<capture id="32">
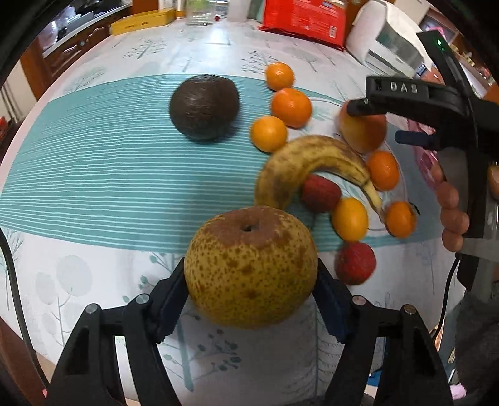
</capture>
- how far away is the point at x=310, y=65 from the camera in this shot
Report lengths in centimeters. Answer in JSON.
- {"result_cm": 28.6}
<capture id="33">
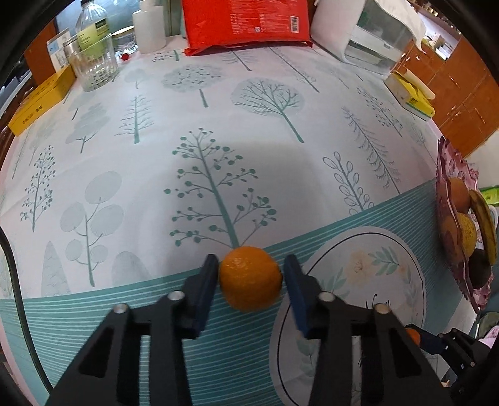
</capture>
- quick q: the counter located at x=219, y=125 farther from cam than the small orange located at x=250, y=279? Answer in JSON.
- {"result": true}
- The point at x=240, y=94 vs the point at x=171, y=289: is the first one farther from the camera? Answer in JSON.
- {"result": true}
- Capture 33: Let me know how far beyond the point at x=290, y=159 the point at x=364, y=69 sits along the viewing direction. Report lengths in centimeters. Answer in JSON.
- {"result_cm": 15.6}
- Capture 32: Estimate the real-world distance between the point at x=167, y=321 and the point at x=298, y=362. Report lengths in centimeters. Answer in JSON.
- {"result_cm": 11.5}
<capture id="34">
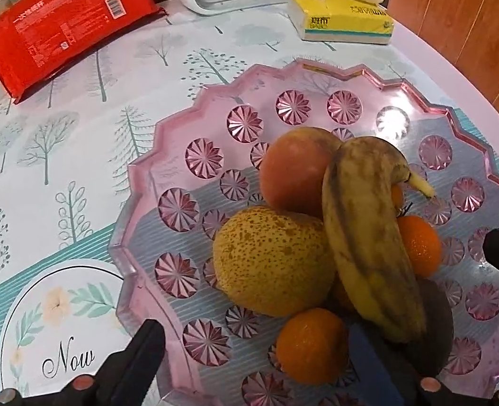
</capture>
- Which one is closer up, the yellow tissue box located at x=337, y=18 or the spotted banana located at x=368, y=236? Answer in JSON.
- {"result": "spotted banana"}
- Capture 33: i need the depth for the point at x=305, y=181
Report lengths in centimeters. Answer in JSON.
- {"result_cm": 17.0}
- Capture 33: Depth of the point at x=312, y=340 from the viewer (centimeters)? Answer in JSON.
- {"result_cm": 12.1}
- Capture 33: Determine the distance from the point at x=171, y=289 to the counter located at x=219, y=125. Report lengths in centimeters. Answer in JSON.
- {"result_cm": 15.7}
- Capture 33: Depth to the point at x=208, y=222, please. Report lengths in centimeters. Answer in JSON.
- {"result_cm": 14.5}
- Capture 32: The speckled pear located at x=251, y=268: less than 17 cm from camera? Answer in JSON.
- {"result": true}
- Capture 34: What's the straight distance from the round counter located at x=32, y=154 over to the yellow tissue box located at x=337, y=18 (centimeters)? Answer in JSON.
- {"result_cm": 42.8}
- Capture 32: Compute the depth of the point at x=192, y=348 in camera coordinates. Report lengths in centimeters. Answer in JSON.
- {"result_cm": 10.8}
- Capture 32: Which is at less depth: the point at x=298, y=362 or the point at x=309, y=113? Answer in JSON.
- {"result": "point at x=298, y=362"}
